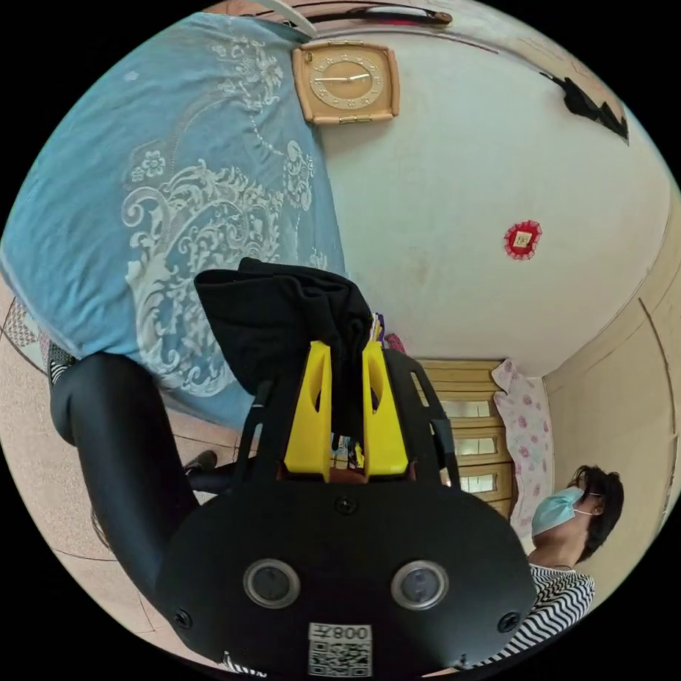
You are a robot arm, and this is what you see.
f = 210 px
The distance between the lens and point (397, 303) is 1.44 meters.
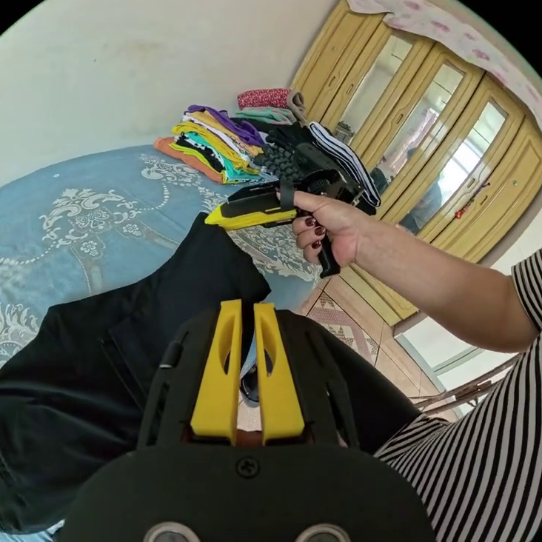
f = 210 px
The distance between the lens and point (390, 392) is 0.29 meters.
